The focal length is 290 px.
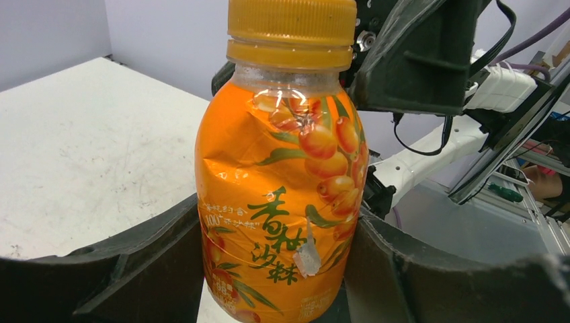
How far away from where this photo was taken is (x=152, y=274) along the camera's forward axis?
0.265 feet

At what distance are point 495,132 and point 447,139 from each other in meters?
0.083

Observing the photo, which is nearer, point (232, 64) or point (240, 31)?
point (240, 31)

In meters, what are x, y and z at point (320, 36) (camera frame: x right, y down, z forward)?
(0.010, -0.034, 0.077)

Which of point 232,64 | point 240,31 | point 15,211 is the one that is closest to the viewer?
point 240,31

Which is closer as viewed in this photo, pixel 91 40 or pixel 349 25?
pixel 349 25

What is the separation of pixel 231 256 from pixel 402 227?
577mm

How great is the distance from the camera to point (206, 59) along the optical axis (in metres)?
0.766

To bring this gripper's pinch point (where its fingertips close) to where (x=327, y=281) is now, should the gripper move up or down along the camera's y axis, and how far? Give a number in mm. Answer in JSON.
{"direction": "down", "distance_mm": 24}

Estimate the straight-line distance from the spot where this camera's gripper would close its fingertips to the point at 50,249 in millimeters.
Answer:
423

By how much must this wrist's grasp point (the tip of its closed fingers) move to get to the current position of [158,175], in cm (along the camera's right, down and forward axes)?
(-23.0, 0.4, 39.8)

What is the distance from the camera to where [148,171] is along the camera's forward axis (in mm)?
548

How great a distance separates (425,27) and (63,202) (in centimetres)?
54.5

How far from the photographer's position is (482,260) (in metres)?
0.591

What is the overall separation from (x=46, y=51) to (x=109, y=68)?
0.135 metres

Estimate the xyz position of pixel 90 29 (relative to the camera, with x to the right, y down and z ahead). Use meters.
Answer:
(-0.509, -0.358, 0.758)

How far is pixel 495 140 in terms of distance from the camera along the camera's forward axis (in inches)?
18.13

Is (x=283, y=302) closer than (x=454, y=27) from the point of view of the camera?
Yes

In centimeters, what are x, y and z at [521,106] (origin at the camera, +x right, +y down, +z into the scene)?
(35.2, -8.7, 42.5)

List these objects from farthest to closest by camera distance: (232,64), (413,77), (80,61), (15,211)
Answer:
(80,61)
(15,211)
(232,64)
(413,77)

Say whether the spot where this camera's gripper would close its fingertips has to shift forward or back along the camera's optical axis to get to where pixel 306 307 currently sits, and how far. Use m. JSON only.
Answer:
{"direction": "back", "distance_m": 0.045}

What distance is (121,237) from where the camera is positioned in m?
0.086

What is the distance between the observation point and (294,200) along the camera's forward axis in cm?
8.6

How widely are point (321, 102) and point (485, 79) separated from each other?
0.353 meters

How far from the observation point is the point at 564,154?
1.027m

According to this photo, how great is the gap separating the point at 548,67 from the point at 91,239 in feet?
2.895

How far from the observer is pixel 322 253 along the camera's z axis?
0.314 ft
